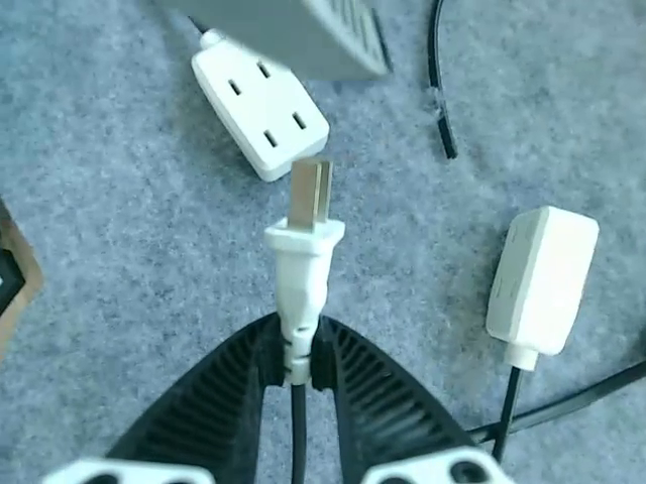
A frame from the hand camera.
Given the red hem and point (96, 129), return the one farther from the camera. Red hem not visible.
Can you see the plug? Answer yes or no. Yes.
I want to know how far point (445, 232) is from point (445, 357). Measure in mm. 49 millimetres.
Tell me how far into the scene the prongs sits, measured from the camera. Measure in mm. 107 millimetres.
